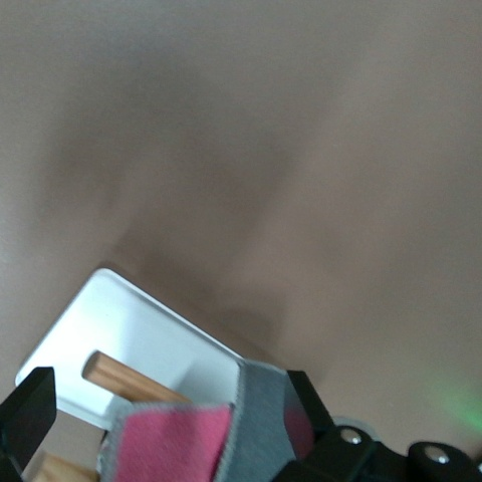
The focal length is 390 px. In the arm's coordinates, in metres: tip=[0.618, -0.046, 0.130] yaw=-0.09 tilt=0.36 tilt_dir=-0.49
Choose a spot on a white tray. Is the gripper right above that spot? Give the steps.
White tray: pixel (110, 318)
Spot straight below the gripper: (123, 294)
Error right in the picture ≈ -0.010 m
Error up in the picture ≈ -0.018 m
Picture right, in the arm's axes = (cos(yaw), sin(yaw)) = (cos(-0.09), sin(-0.09)) = (0.996, -0.090)
Picture up, in the arm's axes = (-sin(yaw), cos(yaw)) = (0.090, 0.996)
Move = error right × picture right + error up × picture up = -0.010 × (0.996, -0.090) + (-0.018) × (0.090, 0.996) = (-0.012, -0.017) m
New position = tip + move = (0.618, -0.046) + (-0.012, -0.017) = (0.606, -0.063) m
Length of the move = √((-0.012)² + (-0.017)²) = 0.021 m
Lined up (within 0.02 m)? 0.021 ≥ 0.02, so no
